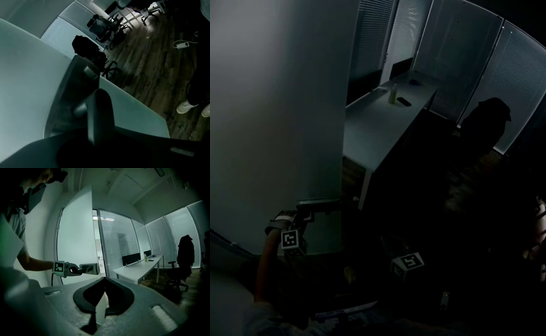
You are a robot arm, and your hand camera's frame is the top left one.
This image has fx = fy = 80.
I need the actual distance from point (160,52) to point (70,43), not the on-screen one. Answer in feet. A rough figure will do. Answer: 9 ft.
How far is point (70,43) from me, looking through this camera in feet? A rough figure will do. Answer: 8 ft.
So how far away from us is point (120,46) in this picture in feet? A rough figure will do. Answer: 7 ft.
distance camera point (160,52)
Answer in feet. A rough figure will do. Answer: 4 ft.
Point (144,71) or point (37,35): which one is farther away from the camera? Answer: Point (37,35).
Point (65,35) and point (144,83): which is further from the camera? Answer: Point (65,35).
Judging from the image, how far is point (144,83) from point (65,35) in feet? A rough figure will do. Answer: 9 ft.
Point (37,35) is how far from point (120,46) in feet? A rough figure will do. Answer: 9 ft.
